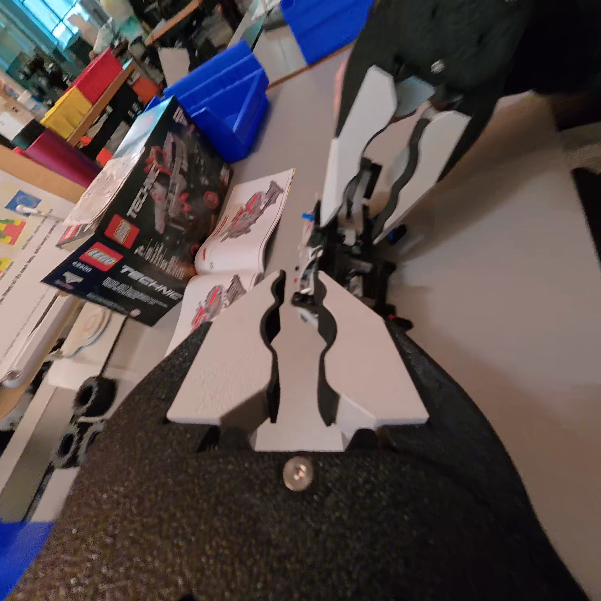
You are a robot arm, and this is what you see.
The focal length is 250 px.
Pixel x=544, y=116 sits 25.1 cm from the camera.
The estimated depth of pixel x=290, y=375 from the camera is 25.5 cm.
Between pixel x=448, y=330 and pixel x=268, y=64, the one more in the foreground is pixel x=448, y=330.
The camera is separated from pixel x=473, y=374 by 18.9 cm.
